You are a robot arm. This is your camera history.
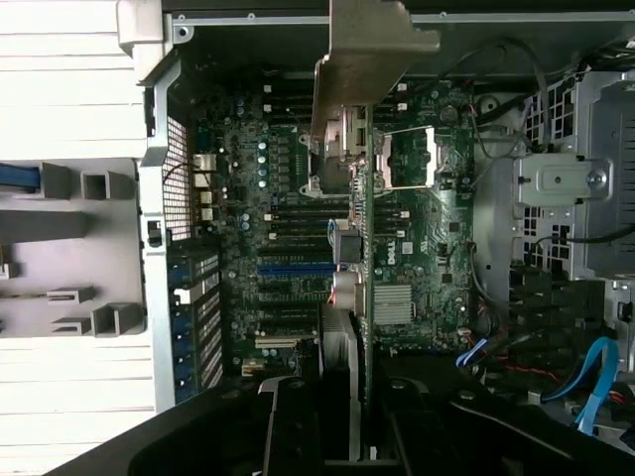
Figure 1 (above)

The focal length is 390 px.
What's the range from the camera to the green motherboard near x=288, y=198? 43.7 cm
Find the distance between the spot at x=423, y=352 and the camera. 45.2 cm
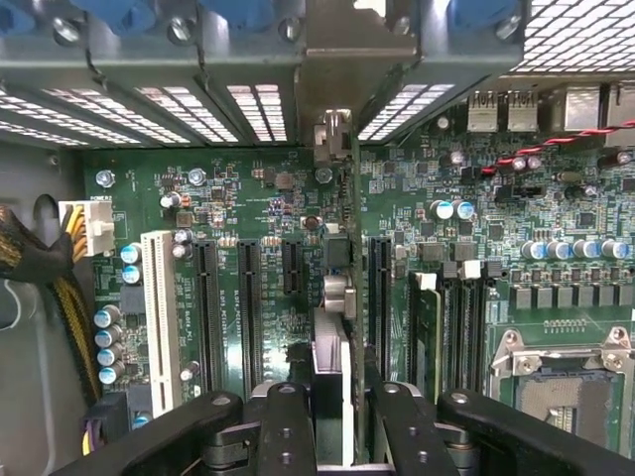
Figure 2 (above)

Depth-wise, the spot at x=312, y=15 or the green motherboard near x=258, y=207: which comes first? the spot at x=312, y=15
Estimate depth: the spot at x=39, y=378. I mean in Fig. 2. 15.7 cm
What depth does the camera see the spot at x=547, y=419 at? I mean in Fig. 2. 19.9 cm
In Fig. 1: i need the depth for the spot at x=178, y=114 35.9 cm
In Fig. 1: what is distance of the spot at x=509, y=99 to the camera 44.9 cm
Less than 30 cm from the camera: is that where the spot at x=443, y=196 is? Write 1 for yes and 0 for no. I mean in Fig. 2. 1
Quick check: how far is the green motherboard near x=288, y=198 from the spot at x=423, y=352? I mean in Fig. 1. 23.6 cm
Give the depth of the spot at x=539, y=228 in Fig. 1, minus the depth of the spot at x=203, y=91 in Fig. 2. 32.8 cm
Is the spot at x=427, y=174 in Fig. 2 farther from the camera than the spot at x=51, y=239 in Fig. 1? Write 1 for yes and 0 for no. 0
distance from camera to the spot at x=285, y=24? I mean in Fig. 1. 28.5 cm
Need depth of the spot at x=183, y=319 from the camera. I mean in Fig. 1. 32.8 cm
